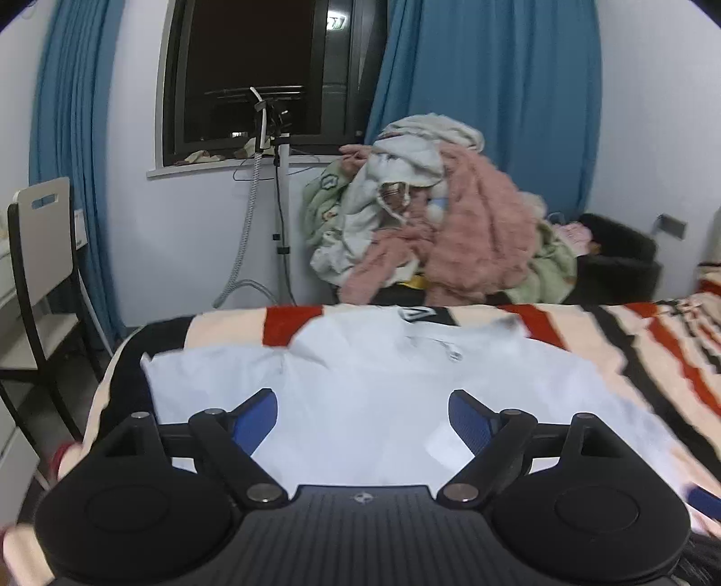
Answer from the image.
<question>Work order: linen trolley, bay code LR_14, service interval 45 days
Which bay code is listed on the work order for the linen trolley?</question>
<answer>The bay code listed is LR_14.</answer>
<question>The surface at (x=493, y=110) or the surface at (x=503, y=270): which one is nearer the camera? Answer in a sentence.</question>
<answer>Comparing the surface at (x=493, y=110) and the surface at (x=503, y=270), the smaller distance from the camera belongs to the surface at (x=503, y=270).</answer>
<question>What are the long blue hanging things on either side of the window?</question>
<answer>Curtains</answer>
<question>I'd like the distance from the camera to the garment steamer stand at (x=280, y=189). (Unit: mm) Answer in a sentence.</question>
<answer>The garment steamer stand at (x=280, y=189) is at a depth of 1150 mm.</answer>
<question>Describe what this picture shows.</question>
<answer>Black gripper fingers reach over a white piece of fabric on a striped surface, with a heap of clothes or cloths, a dark window and blue curtains behind.</answer>
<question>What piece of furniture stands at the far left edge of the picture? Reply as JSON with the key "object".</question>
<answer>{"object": "chair"}</answer>
